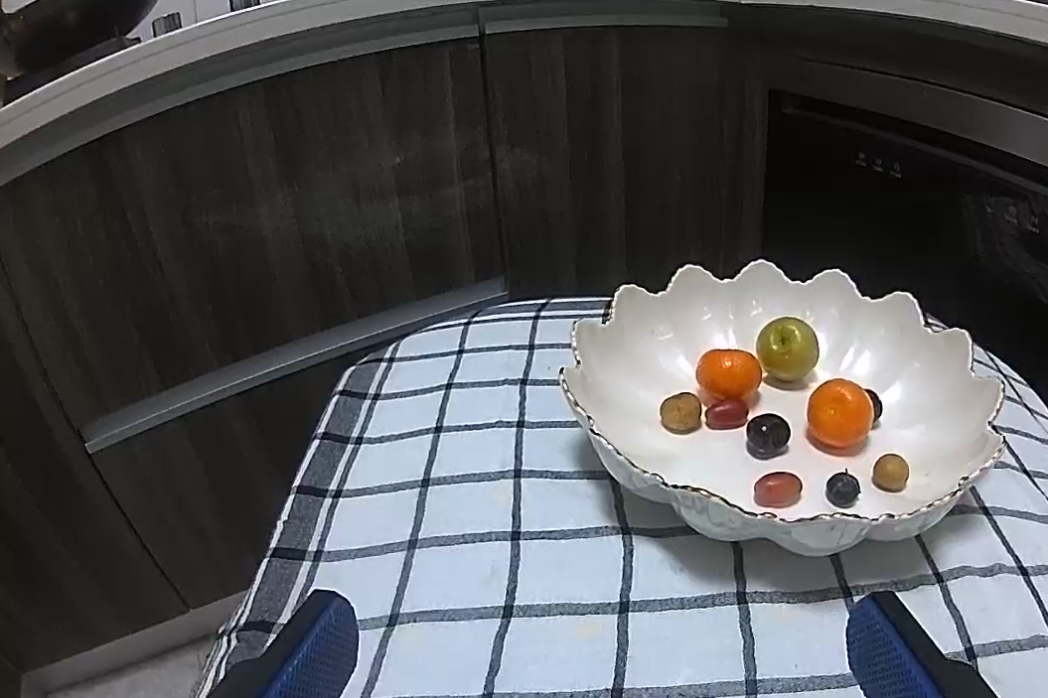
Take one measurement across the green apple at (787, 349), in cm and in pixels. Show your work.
True size ≈ 5.0 cm
Endpoints: (773, 320), (803, 380)
Size in pixels = √((803 - 773)² + (380 - 320)²) = 67 px
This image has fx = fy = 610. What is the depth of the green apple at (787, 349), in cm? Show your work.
Depth = focal length · true size / size in pixels = 610 · 5.0 / 67 = 45.5 cm
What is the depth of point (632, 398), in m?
0.42
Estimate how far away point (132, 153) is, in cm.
43.7
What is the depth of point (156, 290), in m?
0.53
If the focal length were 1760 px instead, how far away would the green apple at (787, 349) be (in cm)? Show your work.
Depth = focal length · true size / size in pixels = 1760 · 5.0 / 67 = 131.3 cm
